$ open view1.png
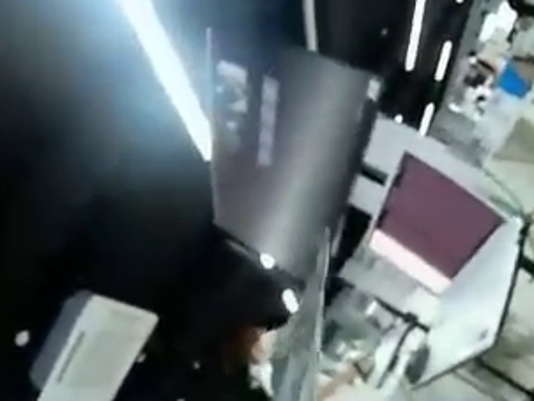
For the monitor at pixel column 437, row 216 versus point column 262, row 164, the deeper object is point column 262, row 164.
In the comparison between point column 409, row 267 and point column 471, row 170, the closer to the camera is point column 409, row 267.
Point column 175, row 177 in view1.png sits 9.2 ft from the camera.
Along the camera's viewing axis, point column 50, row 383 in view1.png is 6.4 ft out.
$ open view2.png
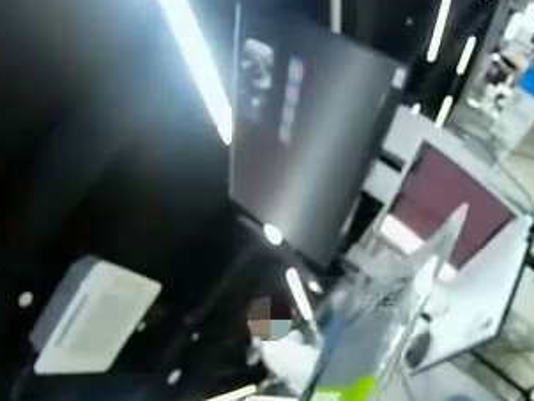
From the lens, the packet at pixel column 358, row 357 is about 0.3 ft away.
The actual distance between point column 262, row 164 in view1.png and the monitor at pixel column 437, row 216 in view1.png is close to 1.2 ft.
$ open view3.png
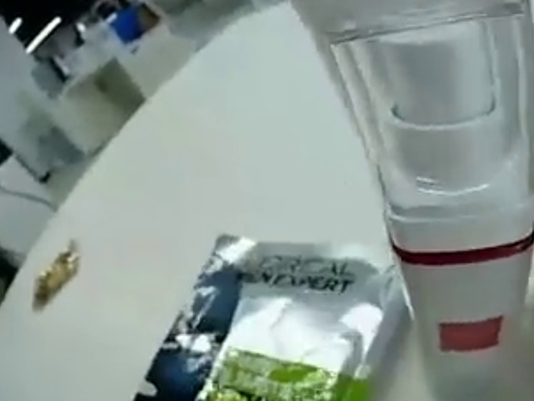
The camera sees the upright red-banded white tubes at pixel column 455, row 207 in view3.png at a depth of 0.2 ft.
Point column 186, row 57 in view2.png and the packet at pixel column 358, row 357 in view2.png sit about 7.1 ft from each other.
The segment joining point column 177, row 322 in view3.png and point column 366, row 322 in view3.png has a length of 0.3 ft.
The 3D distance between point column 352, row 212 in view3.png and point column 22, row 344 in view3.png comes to 1.0 ft.
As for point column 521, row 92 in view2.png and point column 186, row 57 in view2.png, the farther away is point column 521, row 92 in view2.png.
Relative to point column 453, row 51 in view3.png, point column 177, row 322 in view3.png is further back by 0.4 ft.
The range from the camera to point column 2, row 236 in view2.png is 6.1 ft.
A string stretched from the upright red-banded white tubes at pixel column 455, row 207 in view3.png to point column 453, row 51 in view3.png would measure 0.1 ft.
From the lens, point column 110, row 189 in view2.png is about 7.9 ft away.
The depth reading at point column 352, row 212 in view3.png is 0.6 ft.
